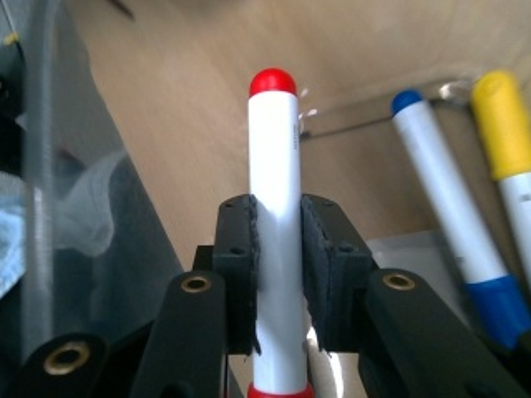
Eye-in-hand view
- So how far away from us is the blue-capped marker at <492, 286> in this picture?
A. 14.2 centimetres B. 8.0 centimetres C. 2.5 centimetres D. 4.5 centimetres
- A
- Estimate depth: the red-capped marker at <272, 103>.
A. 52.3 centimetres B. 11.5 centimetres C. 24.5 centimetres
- B
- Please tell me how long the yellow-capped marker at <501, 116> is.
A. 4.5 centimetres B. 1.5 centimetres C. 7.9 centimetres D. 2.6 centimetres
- A
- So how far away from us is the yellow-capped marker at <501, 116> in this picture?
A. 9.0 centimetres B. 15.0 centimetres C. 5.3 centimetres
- B
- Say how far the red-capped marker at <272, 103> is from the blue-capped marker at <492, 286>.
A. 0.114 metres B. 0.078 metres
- A
